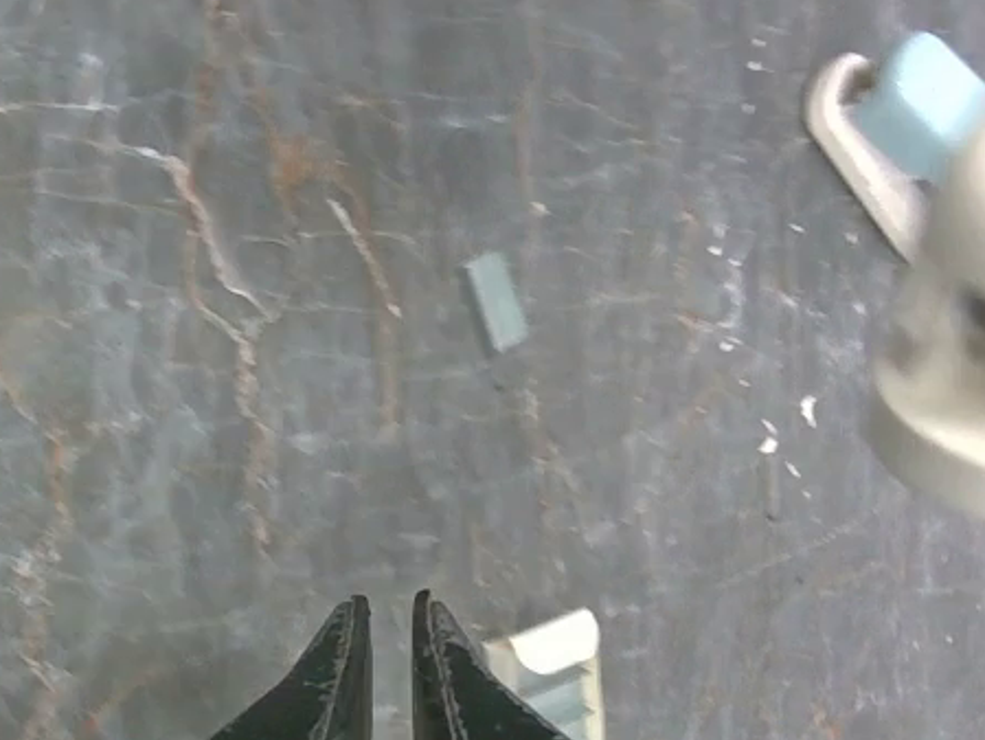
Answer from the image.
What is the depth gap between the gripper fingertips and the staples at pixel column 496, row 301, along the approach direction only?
Approx. 12.4 centimeters.

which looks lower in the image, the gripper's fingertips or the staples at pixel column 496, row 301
In the image, the gripper's fingertips appear lower than the staples at pixel column 496, row 301.

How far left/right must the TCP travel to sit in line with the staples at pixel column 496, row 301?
Something like 2.7 centimeters to the right.

